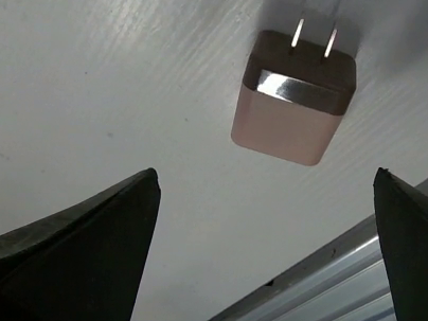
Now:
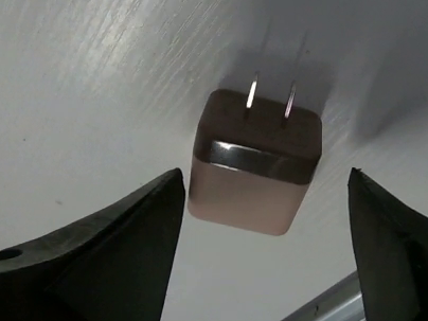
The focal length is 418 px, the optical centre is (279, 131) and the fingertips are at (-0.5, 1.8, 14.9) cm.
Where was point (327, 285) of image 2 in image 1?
[347, 227]
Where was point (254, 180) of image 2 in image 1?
[295, 109]
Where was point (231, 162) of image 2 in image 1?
[277, 90]
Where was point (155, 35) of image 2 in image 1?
out of view
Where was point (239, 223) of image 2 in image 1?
[277, 151]
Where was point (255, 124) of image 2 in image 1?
[299, 59]
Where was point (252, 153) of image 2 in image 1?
[296, 83]
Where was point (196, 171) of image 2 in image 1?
[244, 98]
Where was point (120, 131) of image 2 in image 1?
[173, 67]
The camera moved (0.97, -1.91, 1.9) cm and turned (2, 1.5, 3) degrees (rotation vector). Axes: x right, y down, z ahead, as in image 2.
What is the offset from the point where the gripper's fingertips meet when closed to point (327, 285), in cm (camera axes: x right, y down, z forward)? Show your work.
Match in image 1: (347, 227)
Lens distortion: small
Corrected for the turn = (347, 227) rotated by (-2, -1.5, -3) degrees = (342, 239)
Shift in y = 239 - 285 = -46 px
Pixels from centre = 239 - 131 = 108 px
Depth = (focal length * move down - pixels from centre * move ahead) / shift = (418 * (-1.91) - 108 * 1.9) / (-46) = (-798.38 - 205.2) / (-46) = -1003.58 / (-46) = 21.8 cm
Right of the camera = (x - centre x) * depth / focal length = (327 - 279) * 21.8 / 418 = 2.5 cm
Down from the camera = (y - centre y) * depth / focal length = (285 - 131) * 21.8 / 418 = 8.0 cm
From the fingertips = (right, down, depth) - fingertips = (2.5, 8.0, 21.8) - (-0.5, 1.8, 14.9) = (3.0, 6.2, 6.9) cm
Between the fingers? no
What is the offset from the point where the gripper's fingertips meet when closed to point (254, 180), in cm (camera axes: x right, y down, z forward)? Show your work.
Match in image 1: (295, 109)
Lens distortion: small
Corrected for the turn = (295, 109) rotated by (-2, -1.5, -3) degrees = (283, 123)
Shift in y = 123 - 180 = -57 px
Pixels from centre = 123 - 131 = -8 px
Depth = (focal length * move down - pixels from centre * move ahead) / shift = (418 * (-1.91) - (-8) * 1.9) / (-57) = (-798.38 - (-15.2)) / (-57) = -783.18 / (-57) = 13.7 cm
Right of the camera = (x - centre x) * depth / focal length = (254 - 279) * 13.7 / 418 = -0.8 cm
Down from the camera = (y - centre y) * depth / focal length = (180 - 131) * 13.7 / 418 = 1.6 cm
From the fingertips = (right, down, depth) - fingertips = (-0.8, 1.6, 13.7) - (-0.5, 1.8, 14.9) = (-0.3, -0.2, -1.2) cm
Between the fingers? maybe
